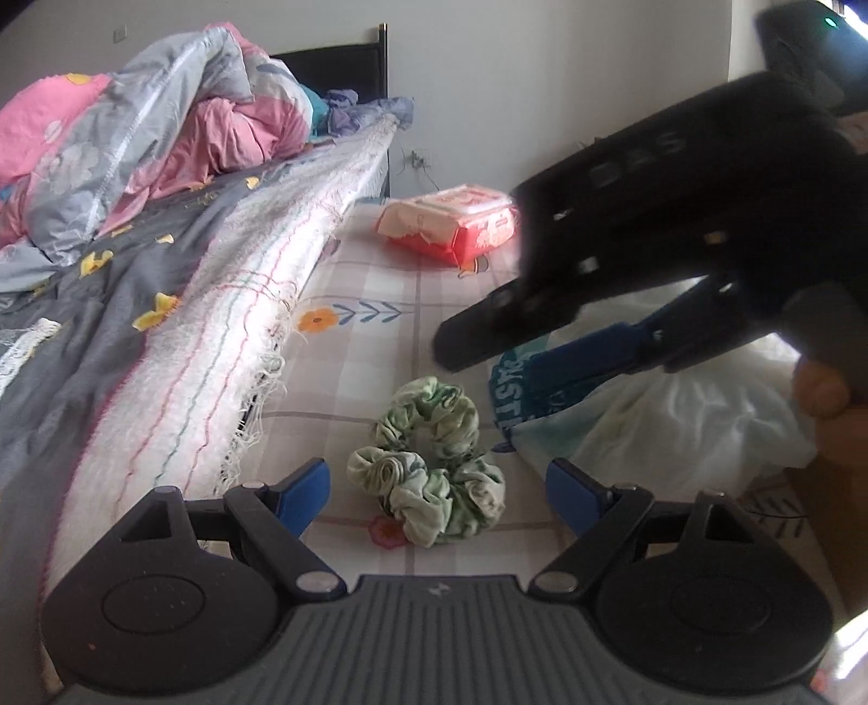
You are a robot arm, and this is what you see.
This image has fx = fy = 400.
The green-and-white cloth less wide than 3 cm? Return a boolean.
false
